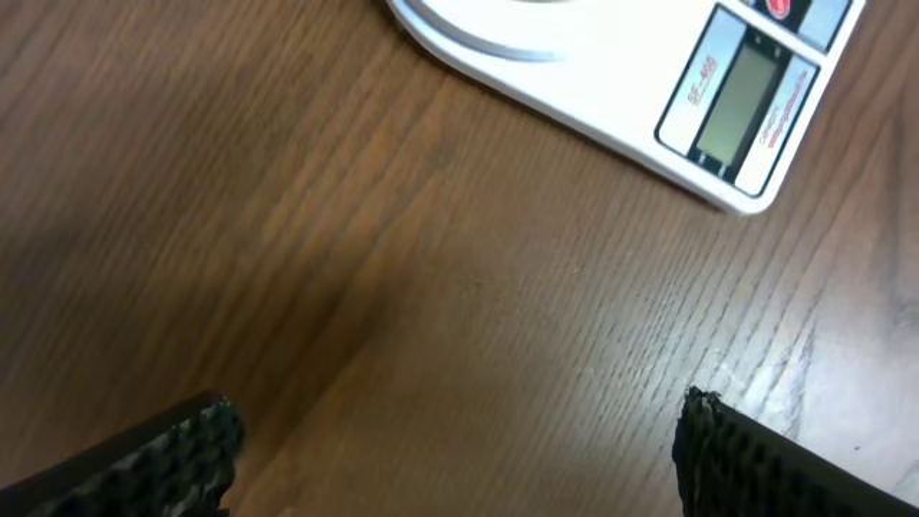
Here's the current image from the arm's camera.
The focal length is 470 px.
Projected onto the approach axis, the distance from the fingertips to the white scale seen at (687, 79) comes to 6 inches.
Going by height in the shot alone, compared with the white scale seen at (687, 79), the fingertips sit lower.
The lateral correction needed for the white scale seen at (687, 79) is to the right.
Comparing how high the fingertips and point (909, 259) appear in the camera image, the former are lower.
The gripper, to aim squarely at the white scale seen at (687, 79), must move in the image up.
